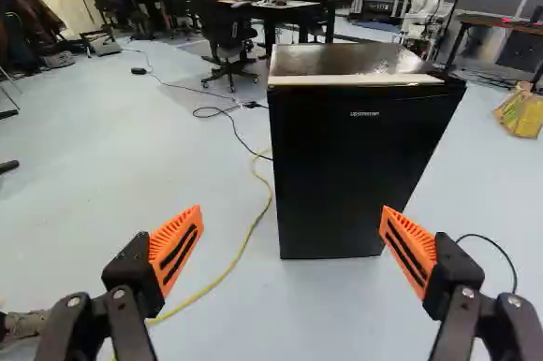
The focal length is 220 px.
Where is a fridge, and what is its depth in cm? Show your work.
Pixel: (358, 165)
Endpoints: (273, 152), (436, 147)
Apparent size = sqrt((436 - 273)**2 + (152 - 147)**2) = 163 px
True size ~ 44.6 cm
Distance = focal length * true size / apparent size = 220 * 44.6 / 163 = 60.2 cm
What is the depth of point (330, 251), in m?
0.950
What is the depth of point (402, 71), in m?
0.584
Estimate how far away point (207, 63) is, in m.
3.226
